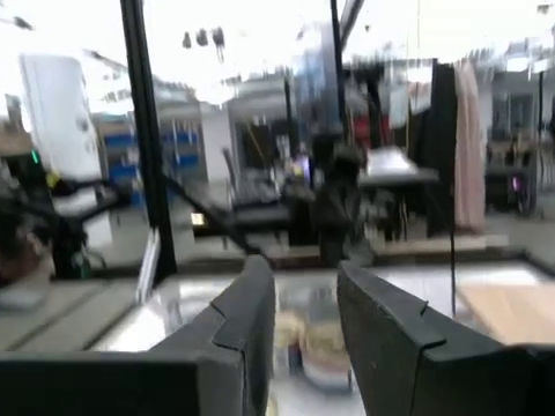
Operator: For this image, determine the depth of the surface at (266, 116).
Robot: 12.3 feet
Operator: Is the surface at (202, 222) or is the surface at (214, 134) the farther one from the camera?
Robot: The surface at (214, 134)
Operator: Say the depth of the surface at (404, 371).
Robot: 0.2 feet
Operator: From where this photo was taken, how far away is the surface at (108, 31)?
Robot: 12.0 feet
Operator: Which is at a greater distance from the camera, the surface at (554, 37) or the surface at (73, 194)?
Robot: The surface at (554, 37)
